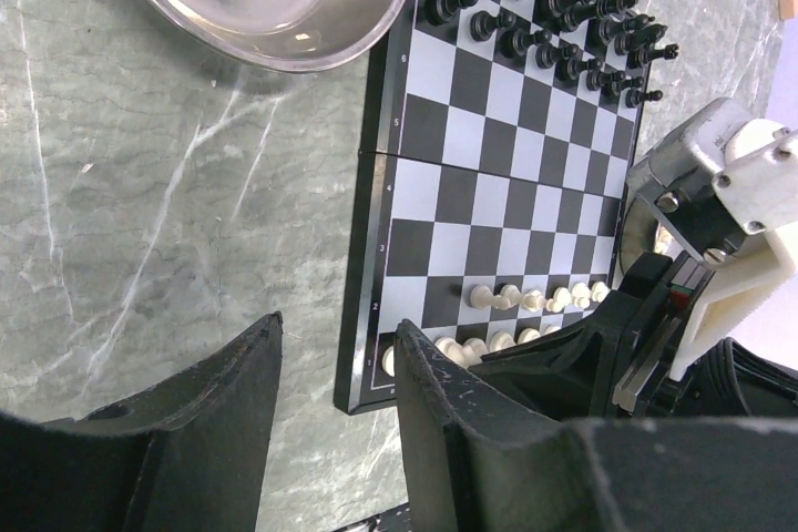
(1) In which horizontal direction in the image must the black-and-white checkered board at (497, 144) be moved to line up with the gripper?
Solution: Left
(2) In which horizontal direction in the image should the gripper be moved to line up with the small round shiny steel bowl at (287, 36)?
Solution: Left
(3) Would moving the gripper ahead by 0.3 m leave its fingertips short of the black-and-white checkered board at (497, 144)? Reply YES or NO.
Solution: NO
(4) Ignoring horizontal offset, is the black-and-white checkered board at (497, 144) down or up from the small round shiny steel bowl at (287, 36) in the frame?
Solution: Down
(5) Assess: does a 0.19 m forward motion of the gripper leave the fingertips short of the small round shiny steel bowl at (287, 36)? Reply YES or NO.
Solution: NO
